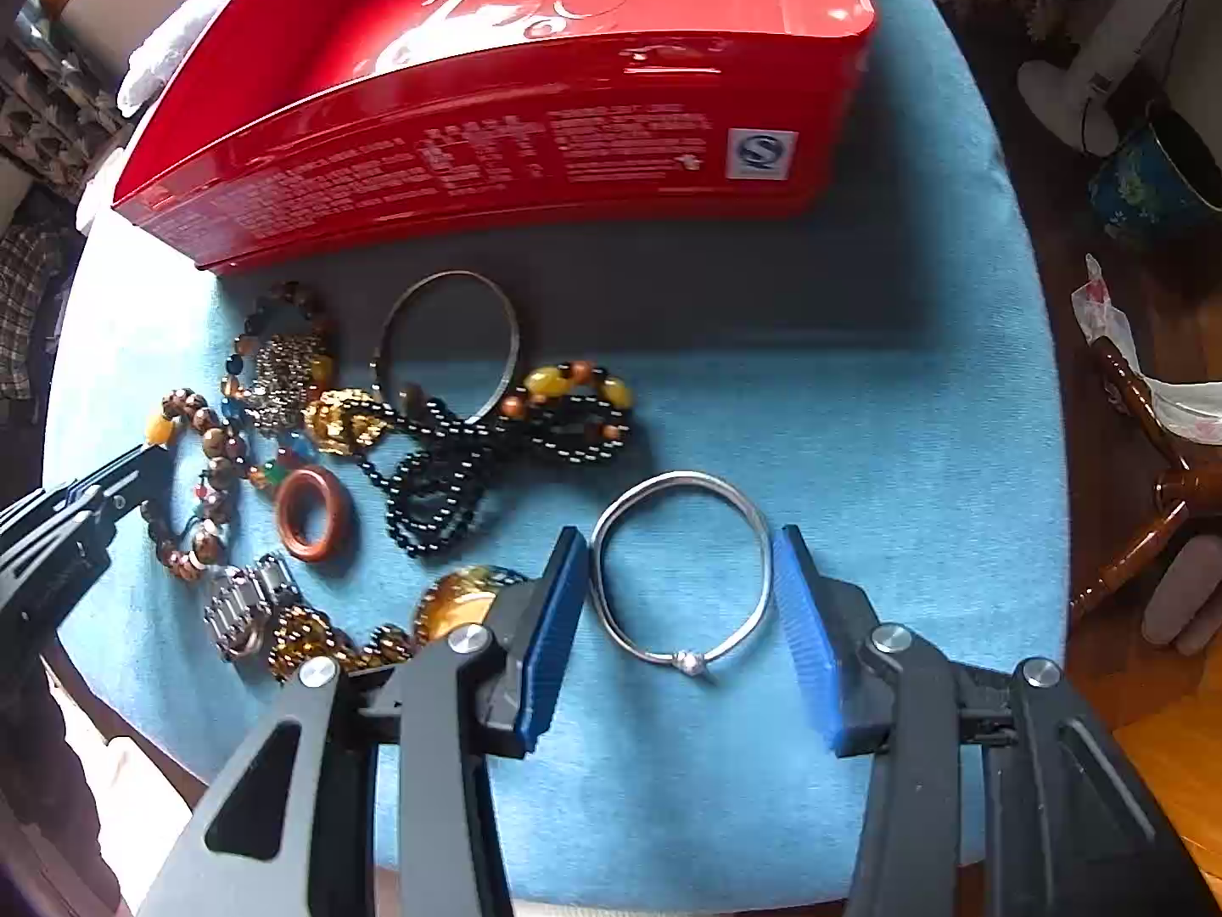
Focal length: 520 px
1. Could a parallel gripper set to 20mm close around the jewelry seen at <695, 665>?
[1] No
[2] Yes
1
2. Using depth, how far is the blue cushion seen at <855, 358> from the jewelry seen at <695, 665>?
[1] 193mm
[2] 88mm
2
